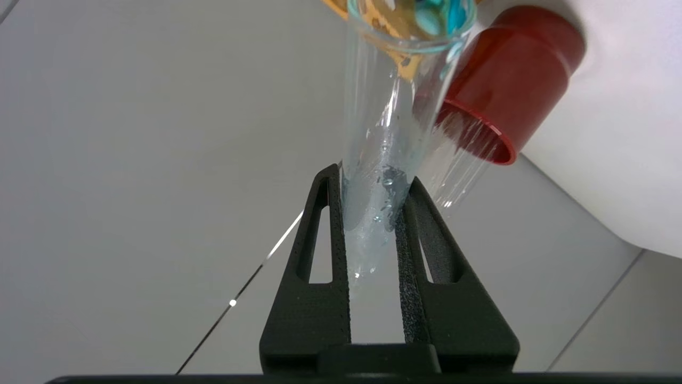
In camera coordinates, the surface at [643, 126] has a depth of 27 centimetres.
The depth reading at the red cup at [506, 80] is 22 centimetres.
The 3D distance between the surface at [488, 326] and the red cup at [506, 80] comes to 20 centimetres.
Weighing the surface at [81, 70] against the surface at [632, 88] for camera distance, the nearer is the surface at [632, 88].
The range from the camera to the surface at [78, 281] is 44 centimetres.
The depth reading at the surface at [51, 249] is 43 centimetres.
